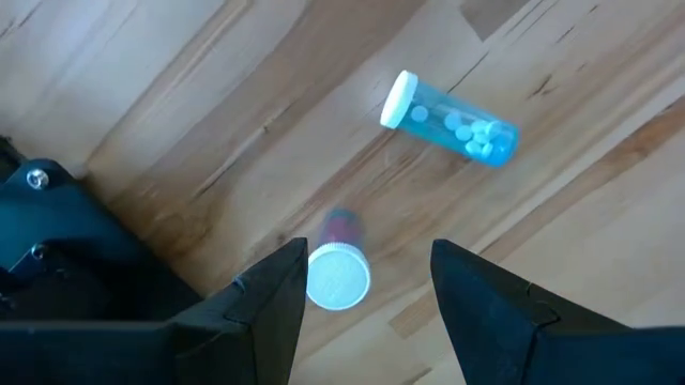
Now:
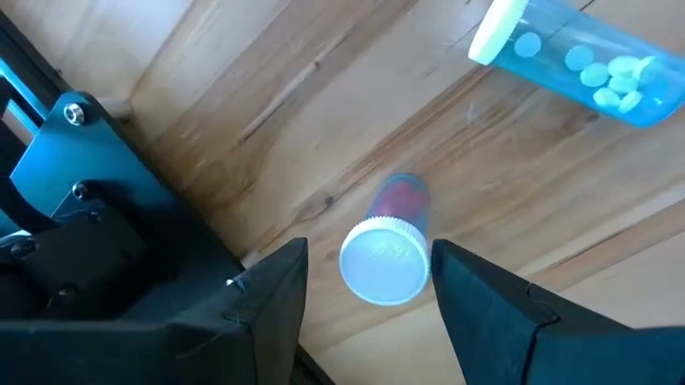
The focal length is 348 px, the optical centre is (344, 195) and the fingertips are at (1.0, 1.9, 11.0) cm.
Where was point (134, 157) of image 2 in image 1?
[100, 213]
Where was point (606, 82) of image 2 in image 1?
[471, 137]
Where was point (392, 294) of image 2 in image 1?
[342, 303]
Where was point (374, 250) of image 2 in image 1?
[329, 268]
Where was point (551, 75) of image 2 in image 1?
[436, 134]
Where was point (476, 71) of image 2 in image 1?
[386, 132]
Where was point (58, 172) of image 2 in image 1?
[12, 236]
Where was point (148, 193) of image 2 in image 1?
[113, 245]
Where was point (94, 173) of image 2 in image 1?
[56, 233]
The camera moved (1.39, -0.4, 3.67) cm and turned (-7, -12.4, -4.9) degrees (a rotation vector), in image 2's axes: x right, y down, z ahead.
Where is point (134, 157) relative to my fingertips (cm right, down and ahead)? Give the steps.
Same point in image 1: (100, 213)
Lens distortion: small
Without the rotation = (100, 213) rotated by (7, 12.4, 4.9) degrees = (199, 155)
Disparity in x = 199 - 134 = 65 px
Pixels from centre = 199 - 344 = -145 px
Depth = (focal length × move right - pixels from centre × move ahead) / disparity = (348 × 1.39 - (-145) × 3.67) / 65 = (483.72 - (-532.15)) / 65 = 1015.87 / 65 = 15.6 cm
Right of the camera = (x - centre x) × depth / focal length = (134 - 344) × 15.6 / 348 = -9.4 cm
Down from the camera = (y - centre y) × depth / focal length = (157 - 195) × 15.6 / 348 = -1.7 cm
From the fingertips = (right, down, depth) - fingertips = (-9.4, -1.7, 15.6) - (1.0, 1.9, 11.0) = (-10.4, -3.6, 4.6) cm
Would the fingertips close on that exact spot? no
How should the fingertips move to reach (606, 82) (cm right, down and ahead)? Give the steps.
Same point in image 1: (471, 137)
Lens distortion: small, but the parallax is too slight for a reliable depth
Estimated depth ≈ 11.5 cm
Right of the camera ≈ 8.8 cm
Down from the camera ≈ -3.8 cm
From the fingertips = (right, down, depth) - fingertips = (8.8, -3.8, 11.5) - (1.0, 1.9, 11.0) = (7.8, -5.7, 0.5) cm
Would the fingertips close on that exact spot? no
